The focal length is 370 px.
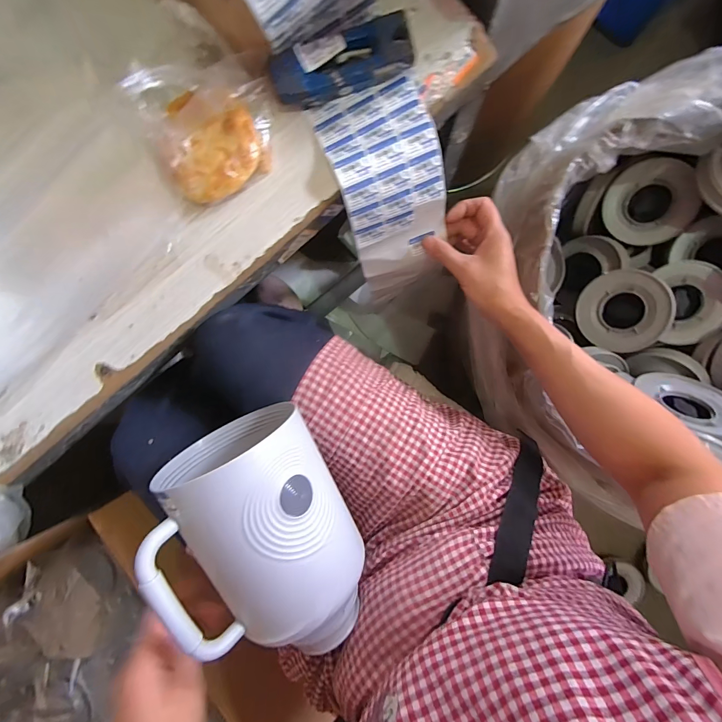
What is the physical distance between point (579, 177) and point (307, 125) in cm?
33.1

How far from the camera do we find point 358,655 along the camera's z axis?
1.116 ft

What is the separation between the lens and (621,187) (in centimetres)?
62.6

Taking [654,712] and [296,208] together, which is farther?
[296,208]

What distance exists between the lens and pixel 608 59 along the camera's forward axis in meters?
1.11

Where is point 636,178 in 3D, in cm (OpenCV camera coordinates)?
(46.2, -30.7, 61.5)

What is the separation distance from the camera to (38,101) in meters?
0.36

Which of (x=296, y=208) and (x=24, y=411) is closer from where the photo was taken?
(x=296, y=208)

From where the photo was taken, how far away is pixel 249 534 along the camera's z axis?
279 millimetres

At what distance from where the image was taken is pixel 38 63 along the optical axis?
1.194 feet

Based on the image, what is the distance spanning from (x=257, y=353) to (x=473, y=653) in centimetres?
31.6

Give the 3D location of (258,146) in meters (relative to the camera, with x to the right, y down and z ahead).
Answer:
(-0.099, -0.206, 0.351)

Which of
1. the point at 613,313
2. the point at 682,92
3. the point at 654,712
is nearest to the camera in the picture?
the point at 654,712

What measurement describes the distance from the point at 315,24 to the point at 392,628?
1.798 ft

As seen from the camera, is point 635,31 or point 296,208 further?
point 635,31

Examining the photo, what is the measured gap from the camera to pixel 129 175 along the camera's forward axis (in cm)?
37.1

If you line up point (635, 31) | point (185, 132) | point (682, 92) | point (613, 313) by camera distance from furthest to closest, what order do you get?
point (635, 31), point (613, 313), point (682, 92), point (185, 132)

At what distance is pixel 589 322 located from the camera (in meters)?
0.65

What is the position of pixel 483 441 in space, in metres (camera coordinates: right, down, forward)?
(0.144, 0.095, 0.428)

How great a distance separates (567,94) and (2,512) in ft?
5.50

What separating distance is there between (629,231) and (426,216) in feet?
1.52

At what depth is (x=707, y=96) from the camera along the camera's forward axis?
1.398 ft

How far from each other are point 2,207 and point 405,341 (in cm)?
78.7
